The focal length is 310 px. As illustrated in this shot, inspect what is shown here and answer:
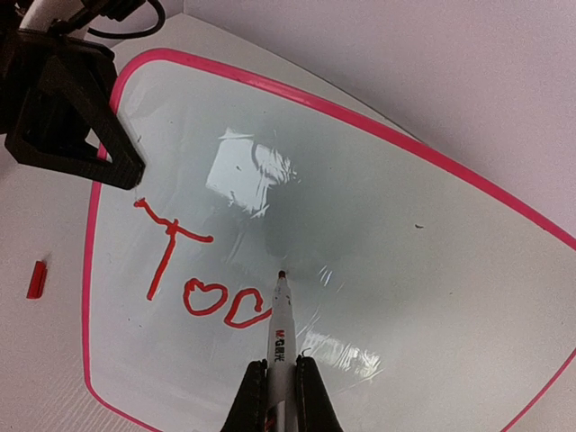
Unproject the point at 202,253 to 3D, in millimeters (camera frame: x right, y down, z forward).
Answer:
(-43, 20, 164)

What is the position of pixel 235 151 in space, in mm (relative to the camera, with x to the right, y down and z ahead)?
(-23, -32, 149)

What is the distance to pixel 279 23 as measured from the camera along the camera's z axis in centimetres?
48.2

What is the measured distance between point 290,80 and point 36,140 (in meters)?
0.443

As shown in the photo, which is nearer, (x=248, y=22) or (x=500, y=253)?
(x=500, y=253)

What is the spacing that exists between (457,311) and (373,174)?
0.100m

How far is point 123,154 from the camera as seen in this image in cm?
14.4

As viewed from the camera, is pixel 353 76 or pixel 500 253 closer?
pixel 500 253

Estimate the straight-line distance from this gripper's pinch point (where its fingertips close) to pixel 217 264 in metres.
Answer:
0.084

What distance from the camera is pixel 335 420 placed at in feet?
0.202

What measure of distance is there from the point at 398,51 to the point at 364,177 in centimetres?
37.9

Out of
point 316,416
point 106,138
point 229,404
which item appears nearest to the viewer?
point 316,416

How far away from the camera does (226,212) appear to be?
158 millimetres

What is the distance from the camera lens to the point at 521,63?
30.0cm

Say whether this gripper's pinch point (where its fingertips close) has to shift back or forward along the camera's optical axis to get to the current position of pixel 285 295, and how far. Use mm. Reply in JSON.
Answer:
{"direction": "forward", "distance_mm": 45}

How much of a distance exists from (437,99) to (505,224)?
1.199 ft

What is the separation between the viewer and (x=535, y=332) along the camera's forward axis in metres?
0.159

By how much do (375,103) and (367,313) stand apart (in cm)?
44.4

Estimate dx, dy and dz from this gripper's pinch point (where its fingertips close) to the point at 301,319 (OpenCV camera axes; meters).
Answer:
(0.011, 0.006, 0.075)

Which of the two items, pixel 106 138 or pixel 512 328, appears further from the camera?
pixel 512 328

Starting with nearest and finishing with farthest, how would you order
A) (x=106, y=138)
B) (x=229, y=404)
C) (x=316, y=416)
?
(x=316, y=416), (x=106, y=138), (x=229, y=404)

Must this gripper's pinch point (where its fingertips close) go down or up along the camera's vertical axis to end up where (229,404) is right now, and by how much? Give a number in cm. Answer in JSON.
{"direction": "down", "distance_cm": 8.2}

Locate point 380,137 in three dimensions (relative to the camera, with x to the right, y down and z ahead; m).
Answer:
(0.046, -0.038, 0.139)

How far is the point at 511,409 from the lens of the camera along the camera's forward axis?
0.585 feet

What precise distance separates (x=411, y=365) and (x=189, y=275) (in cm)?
14.9

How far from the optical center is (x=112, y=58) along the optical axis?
166 millimetres

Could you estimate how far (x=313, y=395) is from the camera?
71 millimetres
